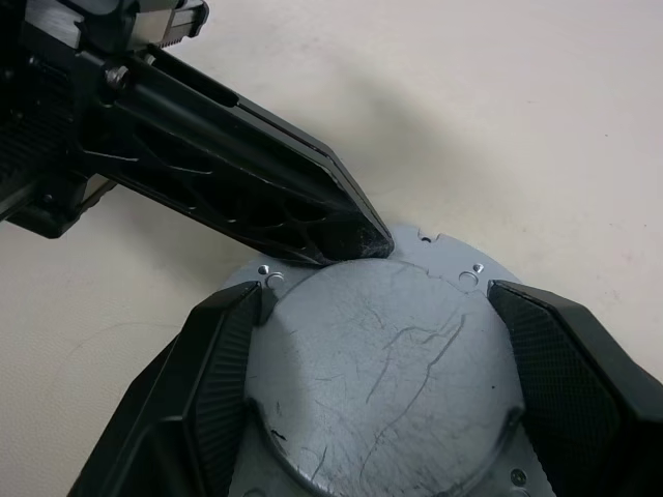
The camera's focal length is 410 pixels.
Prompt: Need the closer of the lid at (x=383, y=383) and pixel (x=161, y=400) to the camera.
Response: Pixel (x=161, y=400)

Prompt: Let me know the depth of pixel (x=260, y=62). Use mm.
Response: About 171 millimetres

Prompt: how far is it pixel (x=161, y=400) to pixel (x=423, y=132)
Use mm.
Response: About 129 millimetres

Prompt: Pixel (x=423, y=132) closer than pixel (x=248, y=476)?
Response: No

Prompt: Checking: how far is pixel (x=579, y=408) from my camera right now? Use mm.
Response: About 64 millimetres

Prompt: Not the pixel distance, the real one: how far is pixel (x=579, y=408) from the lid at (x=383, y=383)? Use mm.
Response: About 35 millimetres

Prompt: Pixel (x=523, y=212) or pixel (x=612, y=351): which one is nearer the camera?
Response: Pixel (x=612, y=351)

